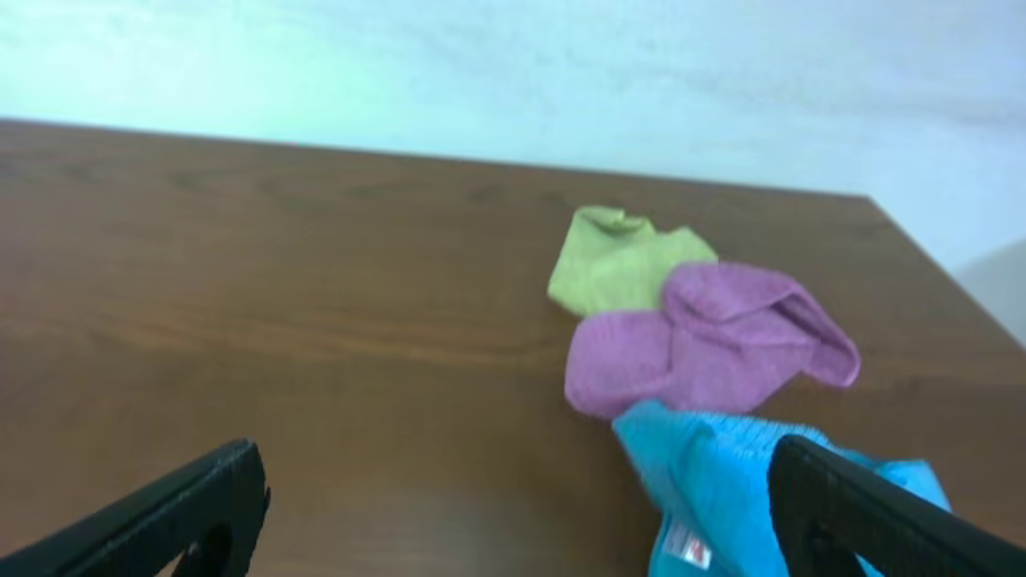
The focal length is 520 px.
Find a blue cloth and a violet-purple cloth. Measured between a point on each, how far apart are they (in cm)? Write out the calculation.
Blue cloth: at (699, 454), depth ≈ 29.9 cm
Violet-purple cloth: at (702, 355), depth ≈ 40.1 cm
Difference across the image ≈ 5.9 cm
Depth difference = 40.1 - 29.9 = 10.2 cm
Distance = √(difference across the image² + depth difference²) = √(5.9² + 10.2²) = 11.8 cm
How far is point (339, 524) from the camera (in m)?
0.315
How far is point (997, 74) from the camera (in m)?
0.614
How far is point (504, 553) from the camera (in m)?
0.312
